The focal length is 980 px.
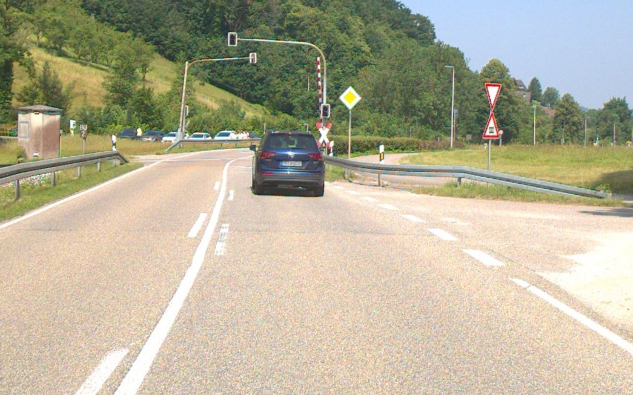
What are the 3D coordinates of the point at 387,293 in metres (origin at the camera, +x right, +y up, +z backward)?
(0.71, -0.92, -9.84)

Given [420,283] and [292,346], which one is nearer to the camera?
[292,346]

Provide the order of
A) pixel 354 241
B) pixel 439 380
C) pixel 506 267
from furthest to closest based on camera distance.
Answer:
pixel 354 241 > pixel 506 267 > pixel 439 380

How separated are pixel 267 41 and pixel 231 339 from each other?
41691 mm

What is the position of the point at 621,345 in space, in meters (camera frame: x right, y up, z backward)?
(2.32, -1.08, -7.53)

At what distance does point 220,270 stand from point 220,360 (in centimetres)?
440

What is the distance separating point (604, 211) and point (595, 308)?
1331 centimetres

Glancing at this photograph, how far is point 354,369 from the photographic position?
6771 millimetres

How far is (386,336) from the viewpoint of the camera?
7764mm

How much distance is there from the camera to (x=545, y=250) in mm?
14338

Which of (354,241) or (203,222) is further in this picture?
(203,222)

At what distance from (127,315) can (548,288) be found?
4.45 meters

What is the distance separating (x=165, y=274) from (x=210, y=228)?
5311 millimetres

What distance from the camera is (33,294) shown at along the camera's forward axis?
958cm

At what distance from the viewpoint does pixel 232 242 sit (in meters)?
14.3

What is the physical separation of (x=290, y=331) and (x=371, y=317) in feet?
2.94

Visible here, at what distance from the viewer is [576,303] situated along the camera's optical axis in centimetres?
950

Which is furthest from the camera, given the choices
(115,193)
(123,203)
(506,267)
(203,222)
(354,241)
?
(115,193)

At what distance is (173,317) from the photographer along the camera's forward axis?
27.5 ft

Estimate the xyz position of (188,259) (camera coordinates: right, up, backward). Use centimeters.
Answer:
(-159, -74, -1221)

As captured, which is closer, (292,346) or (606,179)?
(292,346)

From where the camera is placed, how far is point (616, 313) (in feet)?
30.1

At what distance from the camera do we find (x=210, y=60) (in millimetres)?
64644
